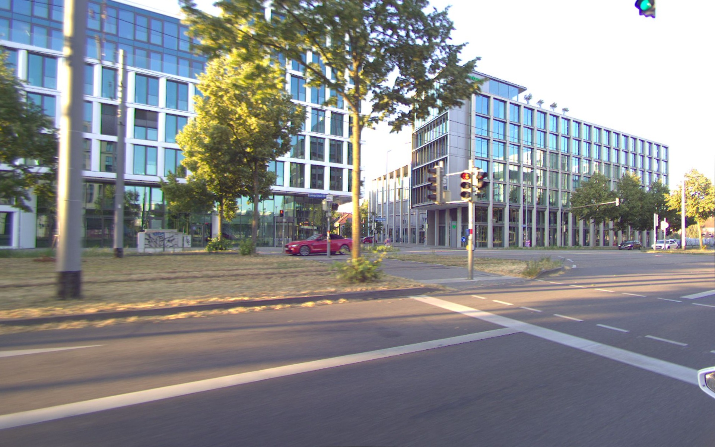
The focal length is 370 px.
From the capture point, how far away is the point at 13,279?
8829 mm

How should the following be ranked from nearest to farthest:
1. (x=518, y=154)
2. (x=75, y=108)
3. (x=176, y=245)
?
(x=75, y=108) < (x=176, y=245) < (x=518, y=154)

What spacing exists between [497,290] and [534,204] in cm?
6535

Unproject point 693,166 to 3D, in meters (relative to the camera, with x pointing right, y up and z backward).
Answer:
(42.76, 7.34, -47.11)

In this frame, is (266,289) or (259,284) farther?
(259,284)

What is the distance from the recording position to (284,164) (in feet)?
144

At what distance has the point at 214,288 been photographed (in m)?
7.46

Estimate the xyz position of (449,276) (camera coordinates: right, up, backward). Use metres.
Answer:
(2.61, -1.42, -10.76)

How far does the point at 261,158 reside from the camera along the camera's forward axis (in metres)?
18.7

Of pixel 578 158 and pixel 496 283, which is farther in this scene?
pixel 578 158

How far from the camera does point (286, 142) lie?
20048mm

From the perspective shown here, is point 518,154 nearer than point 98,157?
No

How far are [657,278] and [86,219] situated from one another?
144 ft

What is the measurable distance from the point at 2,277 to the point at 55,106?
232 inches

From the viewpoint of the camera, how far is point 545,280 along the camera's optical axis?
10.7 meters

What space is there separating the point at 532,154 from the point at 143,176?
6187cm

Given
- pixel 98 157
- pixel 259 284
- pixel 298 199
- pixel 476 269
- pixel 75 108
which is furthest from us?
pixel 298 199

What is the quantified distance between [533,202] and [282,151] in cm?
5910

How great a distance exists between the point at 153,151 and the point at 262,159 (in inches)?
913

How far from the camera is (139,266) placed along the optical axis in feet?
39.9

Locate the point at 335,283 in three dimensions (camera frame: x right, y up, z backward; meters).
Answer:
(-0.57, -1.25, -8.35)

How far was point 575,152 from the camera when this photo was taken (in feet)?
246

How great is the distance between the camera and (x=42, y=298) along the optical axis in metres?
6.06
